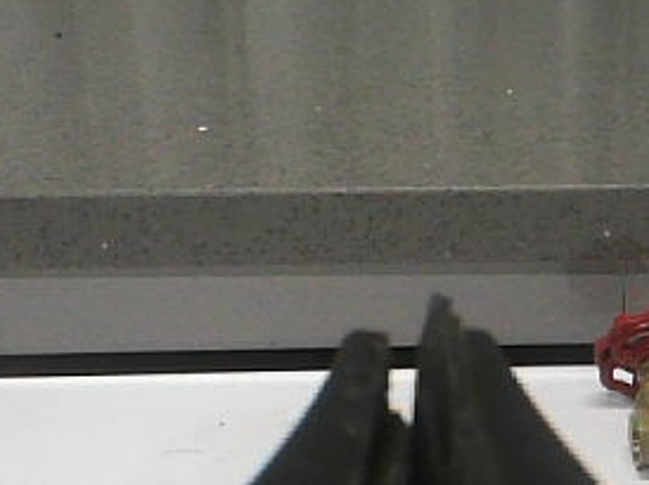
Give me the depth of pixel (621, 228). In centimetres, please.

It's about 56.0 centimetres away.

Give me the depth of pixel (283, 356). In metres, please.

0.609 metres.

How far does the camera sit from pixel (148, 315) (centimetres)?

I'd say 60.0 centimetres.

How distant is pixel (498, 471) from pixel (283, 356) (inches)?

Somewhere around 20.5 inches.

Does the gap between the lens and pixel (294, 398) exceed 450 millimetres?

Yes.

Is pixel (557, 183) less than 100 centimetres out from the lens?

Yes.

